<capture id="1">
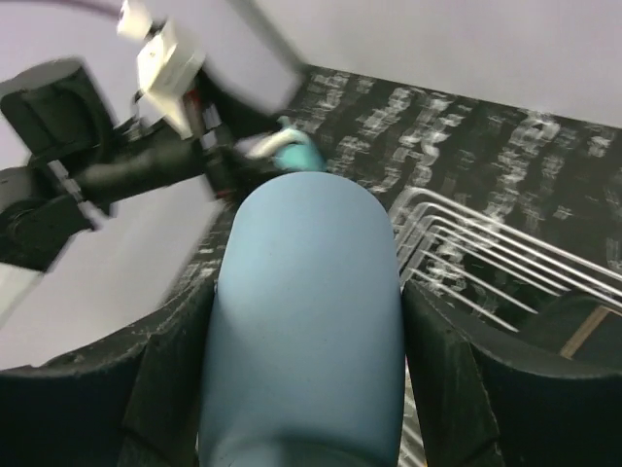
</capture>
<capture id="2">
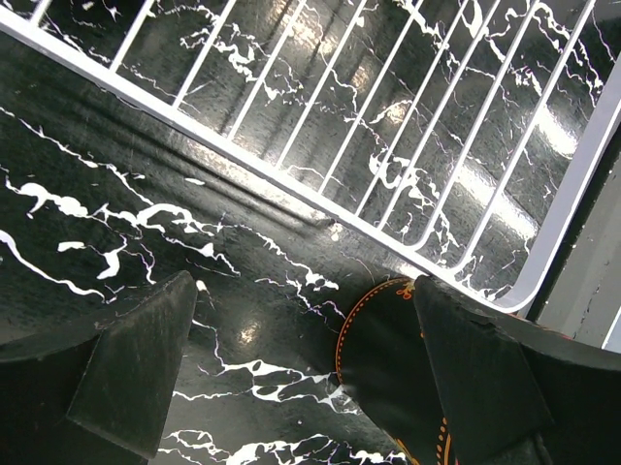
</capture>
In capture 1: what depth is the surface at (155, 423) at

78 mm

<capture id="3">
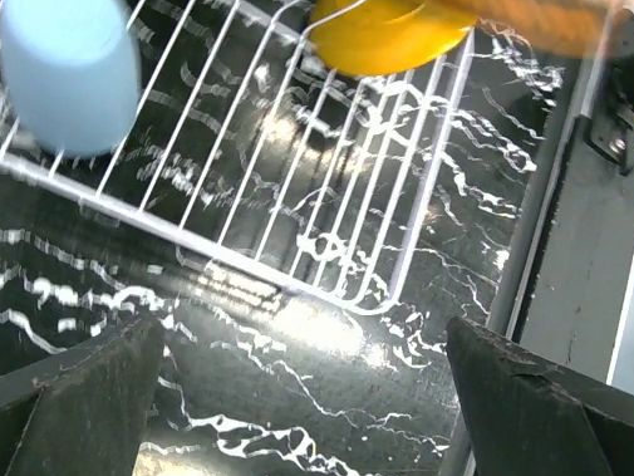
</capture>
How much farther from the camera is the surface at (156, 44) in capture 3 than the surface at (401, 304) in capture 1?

257 mm

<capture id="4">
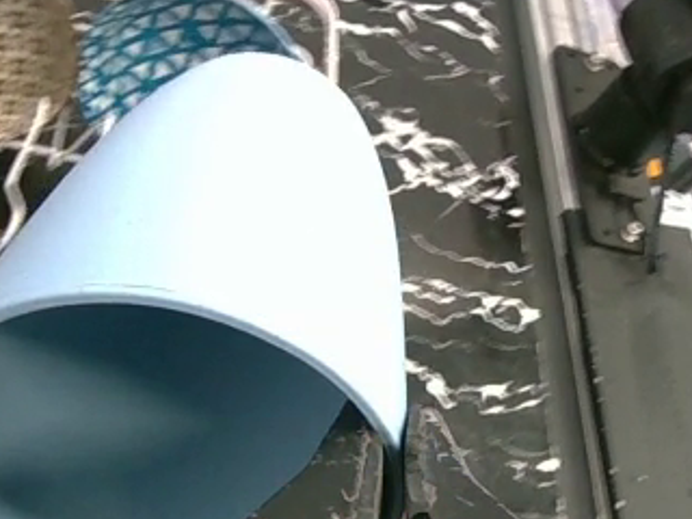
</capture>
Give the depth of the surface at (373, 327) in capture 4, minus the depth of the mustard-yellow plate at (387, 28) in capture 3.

-229 mm

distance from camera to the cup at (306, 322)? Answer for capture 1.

105 mm

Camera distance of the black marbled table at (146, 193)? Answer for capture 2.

198 mm

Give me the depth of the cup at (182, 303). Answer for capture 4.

113 mm

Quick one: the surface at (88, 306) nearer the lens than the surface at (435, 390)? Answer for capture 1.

no

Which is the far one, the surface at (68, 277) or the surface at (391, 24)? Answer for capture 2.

the surface at (391, 24)

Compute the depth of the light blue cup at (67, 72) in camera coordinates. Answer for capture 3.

242 mm

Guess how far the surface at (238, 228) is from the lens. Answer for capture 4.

130 mm

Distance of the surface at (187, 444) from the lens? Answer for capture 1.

98 mm

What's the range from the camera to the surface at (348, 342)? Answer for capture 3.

403 mm

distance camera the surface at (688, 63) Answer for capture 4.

543 mm

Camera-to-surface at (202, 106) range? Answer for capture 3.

391 mm

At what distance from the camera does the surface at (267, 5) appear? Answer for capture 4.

620 mm

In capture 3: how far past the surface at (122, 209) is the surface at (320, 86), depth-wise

83 mm

